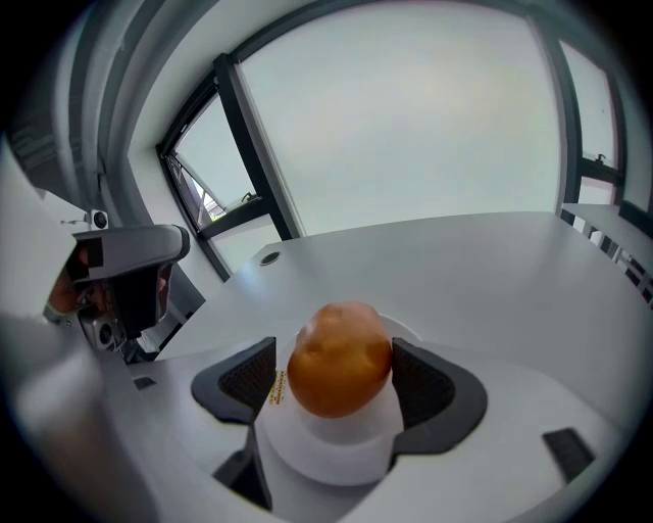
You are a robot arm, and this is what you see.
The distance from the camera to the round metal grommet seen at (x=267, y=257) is 41.5cm.
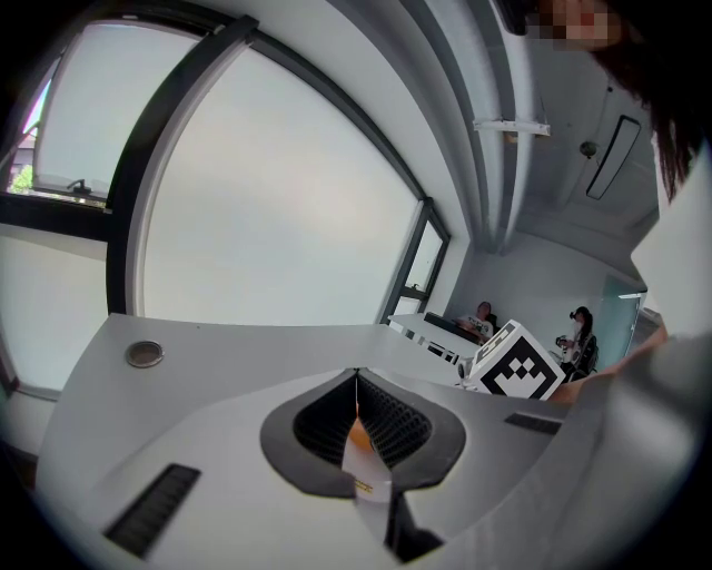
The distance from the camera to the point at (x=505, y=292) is 221.6cm.
